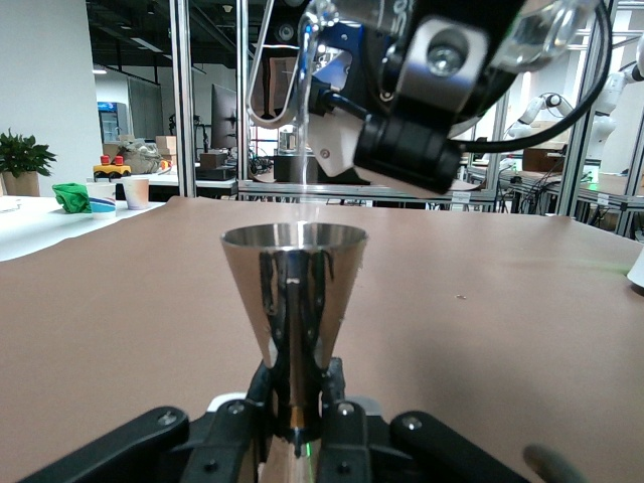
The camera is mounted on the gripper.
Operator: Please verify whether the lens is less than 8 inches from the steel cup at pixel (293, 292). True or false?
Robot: true
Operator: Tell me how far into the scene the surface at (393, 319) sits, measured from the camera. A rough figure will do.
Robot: 18 inches
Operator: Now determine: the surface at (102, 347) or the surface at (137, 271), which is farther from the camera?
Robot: the surface at (137, 271)
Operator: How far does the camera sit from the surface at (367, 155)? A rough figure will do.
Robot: 6 inches
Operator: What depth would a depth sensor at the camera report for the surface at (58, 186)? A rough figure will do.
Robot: 40 inches
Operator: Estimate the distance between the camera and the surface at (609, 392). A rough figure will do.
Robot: 13 inches
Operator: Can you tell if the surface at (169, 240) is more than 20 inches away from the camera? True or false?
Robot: true
